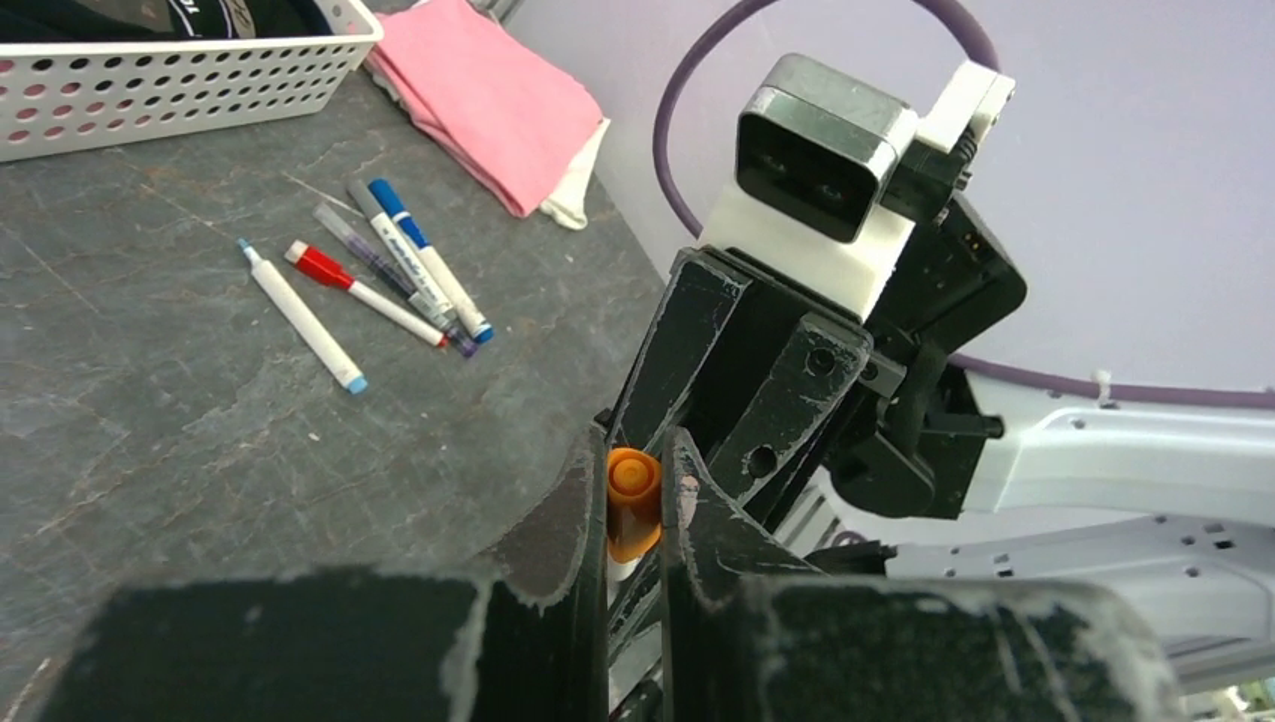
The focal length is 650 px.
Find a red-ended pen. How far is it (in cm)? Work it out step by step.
Position in the image: (302, 256)
Endpoints: (289, 248), (446, 342)
Size in pixels = √((446 − 289)² + (342 − 248)²) = 183 px
Physical size ≈ 11.1 cm
Distance = focal length × physical size ÷ size in pixels = 650 × 11.1 ÷ 183 = 39.4 cm
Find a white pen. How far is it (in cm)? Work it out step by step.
Position in the image: (268, 277)
Endpoints: (239, 242), (362, 392)
Size in pixels = √((362 − 239)² + (392 − 242)²) = 194 px
Physical size ≈ 11.3 cm
Distance = focal length × physical size ÷ size in pixels = 650 × 11.3 ÷ 194 = 37.9 cm
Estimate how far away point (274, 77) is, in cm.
40.3
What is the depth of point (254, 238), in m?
0.391
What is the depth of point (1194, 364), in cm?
55.9
